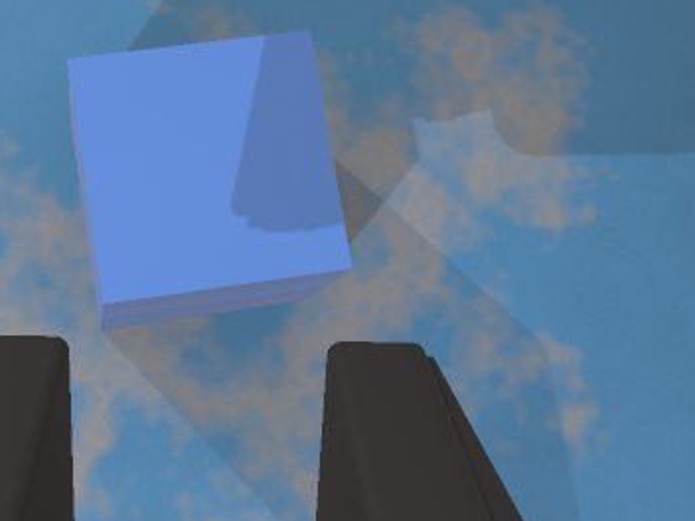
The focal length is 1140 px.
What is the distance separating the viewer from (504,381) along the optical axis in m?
0.231

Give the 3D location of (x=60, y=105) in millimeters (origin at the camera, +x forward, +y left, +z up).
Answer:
(220, 57, 31)

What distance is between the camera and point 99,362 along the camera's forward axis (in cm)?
21.4

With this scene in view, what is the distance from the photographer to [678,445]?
23.7cm

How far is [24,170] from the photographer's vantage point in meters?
0.217

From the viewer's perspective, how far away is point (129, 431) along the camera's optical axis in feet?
0.700

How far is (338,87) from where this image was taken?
9.20 inches

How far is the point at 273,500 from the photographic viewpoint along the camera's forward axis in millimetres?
217

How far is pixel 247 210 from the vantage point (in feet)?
0.603

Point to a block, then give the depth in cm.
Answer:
(206, 178), 18.3 cm
